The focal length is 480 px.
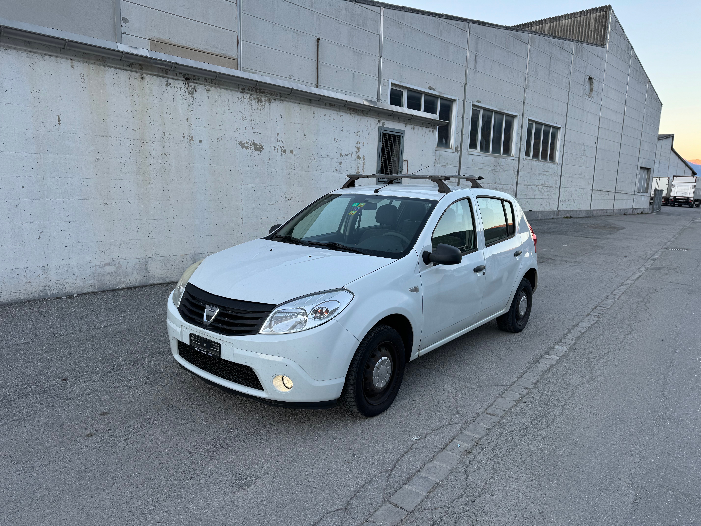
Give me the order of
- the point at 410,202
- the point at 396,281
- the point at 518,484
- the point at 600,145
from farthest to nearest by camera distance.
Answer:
the point at 600,145, the point at 410,202, the point at 396,281, the point at 518,484

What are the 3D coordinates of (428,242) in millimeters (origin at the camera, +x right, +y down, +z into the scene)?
(657, -170, 4020)

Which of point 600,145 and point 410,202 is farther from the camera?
point 600,145

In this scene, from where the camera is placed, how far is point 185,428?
3.38 metres

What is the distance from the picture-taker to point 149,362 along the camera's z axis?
4.52 m

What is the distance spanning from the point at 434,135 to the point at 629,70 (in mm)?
25384

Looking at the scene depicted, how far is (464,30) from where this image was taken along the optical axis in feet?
55.1

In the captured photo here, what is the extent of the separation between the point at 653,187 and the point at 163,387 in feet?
186

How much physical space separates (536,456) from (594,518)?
0.60 m

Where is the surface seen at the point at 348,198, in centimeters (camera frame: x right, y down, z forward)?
(-2, -65, 481)

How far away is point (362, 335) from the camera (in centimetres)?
328

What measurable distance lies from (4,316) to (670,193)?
205 feet

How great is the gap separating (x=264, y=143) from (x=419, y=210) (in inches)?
204

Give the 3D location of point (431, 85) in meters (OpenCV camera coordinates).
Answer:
(2.67, -5.87, 15.77)

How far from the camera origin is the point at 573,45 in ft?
78.7

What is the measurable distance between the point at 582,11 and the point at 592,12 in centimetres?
65

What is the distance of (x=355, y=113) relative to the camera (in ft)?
33.3

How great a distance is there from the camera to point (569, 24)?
2822 cm

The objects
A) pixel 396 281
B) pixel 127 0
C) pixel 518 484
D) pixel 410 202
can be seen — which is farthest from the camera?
pixel 127 0

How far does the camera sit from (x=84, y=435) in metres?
3.28

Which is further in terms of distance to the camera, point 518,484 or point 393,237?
point 393,237

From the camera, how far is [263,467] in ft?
9.79
